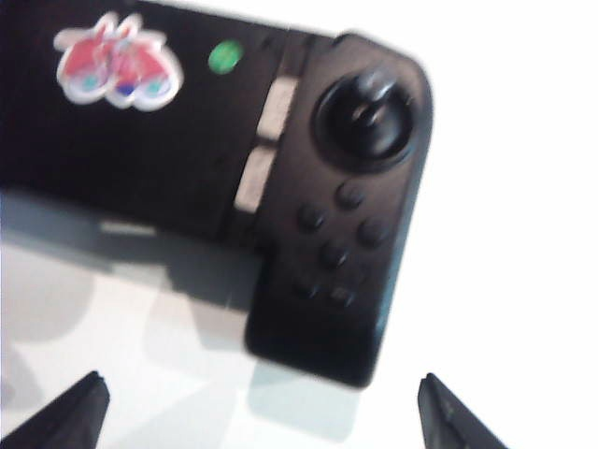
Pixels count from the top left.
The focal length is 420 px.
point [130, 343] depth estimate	168 mm
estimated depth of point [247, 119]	139 mm
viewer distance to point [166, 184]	139 mm
